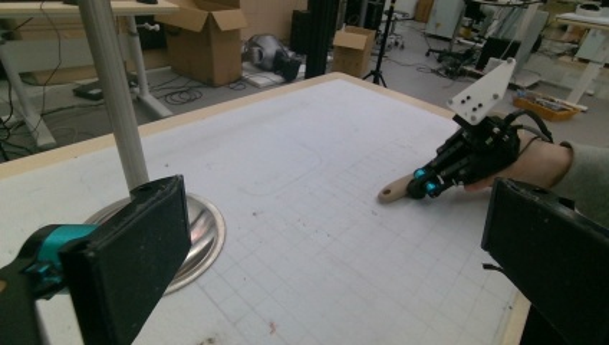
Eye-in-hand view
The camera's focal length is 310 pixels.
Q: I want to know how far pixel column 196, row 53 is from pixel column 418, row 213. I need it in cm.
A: 229.6 cm
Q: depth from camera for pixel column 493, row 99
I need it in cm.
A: 33.2 cm
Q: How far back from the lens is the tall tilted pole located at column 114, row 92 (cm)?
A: 22.8 cm
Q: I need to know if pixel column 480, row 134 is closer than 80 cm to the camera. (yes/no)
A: yes
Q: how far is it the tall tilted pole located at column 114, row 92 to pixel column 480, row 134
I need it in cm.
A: 37.1 cm
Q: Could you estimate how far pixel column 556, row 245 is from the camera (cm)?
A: 6.6 cm
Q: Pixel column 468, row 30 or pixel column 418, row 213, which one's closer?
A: pixel column 418, row 213
